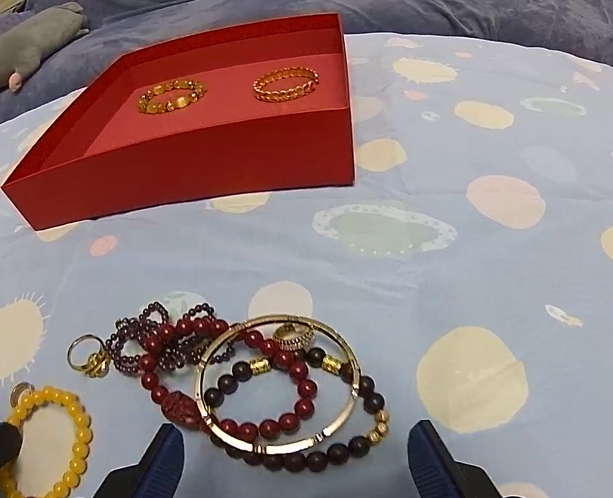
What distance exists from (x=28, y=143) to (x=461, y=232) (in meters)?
0.485

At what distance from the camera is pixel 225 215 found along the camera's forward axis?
22.6cm

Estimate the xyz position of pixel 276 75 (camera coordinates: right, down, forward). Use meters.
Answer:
(-0.026, -0.165, 0.351)

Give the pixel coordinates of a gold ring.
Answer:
(87,356)

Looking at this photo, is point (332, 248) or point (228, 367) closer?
point (228, 367)

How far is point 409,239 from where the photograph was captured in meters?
0.196

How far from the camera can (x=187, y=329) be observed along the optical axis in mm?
159

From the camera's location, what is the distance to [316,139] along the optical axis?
206mm

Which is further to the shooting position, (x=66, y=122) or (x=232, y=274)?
(x=66, y=122)

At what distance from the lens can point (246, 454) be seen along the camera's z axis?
130 mm

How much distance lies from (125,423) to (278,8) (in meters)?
0.895

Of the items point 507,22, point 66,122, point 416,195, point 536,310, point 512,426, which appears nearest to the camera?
point 512,426

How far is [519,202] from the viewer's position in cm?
20.8

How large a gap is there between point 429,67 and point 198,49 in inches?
9.22

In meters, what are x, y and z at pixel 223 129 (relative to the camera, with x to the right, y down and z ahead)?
(-0.042, -0.064, 0.201)

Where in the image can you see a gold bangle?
[281, 386]

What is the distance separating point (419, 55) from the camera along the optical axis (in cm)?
37.0

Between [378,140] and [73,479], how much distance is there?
26.0 cm

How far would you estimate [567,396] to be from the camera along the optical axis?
0.130 metres
